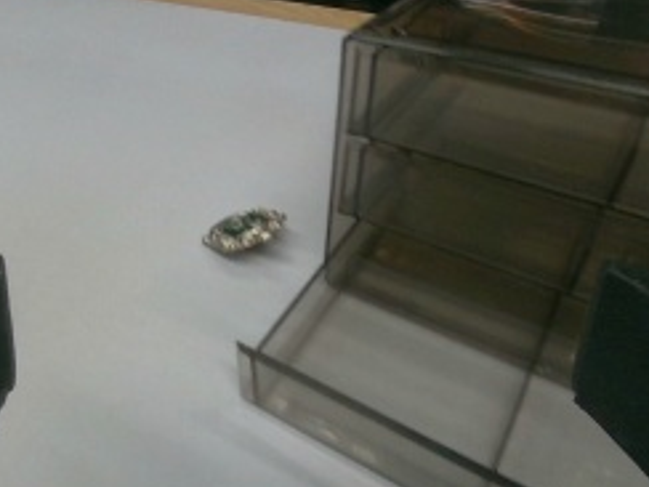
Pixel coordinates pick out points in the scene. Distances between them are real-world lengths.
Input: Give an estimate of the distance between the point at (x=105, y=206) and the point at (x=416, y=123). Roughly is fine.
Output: 0.17 m
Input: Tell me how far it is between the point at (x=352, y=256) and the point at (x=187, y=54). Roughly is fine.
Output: 0.26 m
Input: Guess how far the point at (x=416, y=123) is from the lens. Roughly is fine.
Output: 0.19 m
